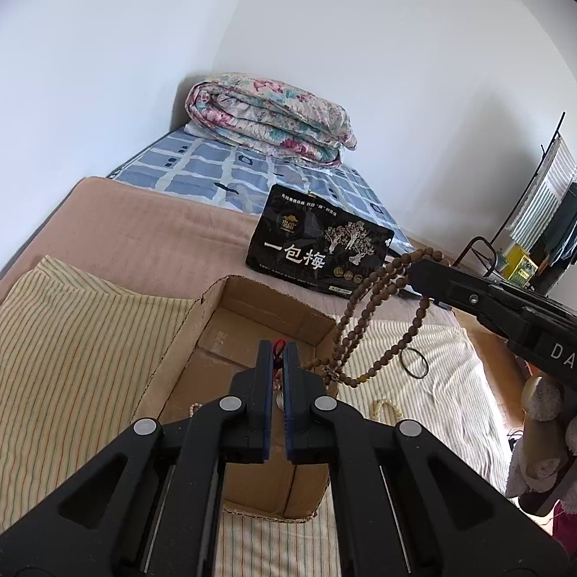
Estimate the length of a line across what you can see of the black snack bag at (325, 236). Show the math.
Real size ≈ 15.2 cm
Endpoints: (308, 288), (336, 206)
Size in pixels = √((336 - 308)² + (288 - 206)²) = 87 px
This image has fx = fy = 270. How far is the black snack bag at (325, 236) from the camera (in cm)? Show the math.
Depth = focal length · real size / size in pixels = 270 · 15.2 / 87 = 47.2 cm
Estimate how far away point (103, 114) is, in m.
0.429
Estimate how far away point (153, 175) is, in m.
0.633
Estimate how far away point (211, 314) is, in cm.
36.2
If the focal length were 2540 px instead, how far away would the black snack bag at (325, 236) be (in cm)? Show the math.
Depth = focal length · real size / size in pixels = 2540 · 15.2 / 87 = 443.8 cm
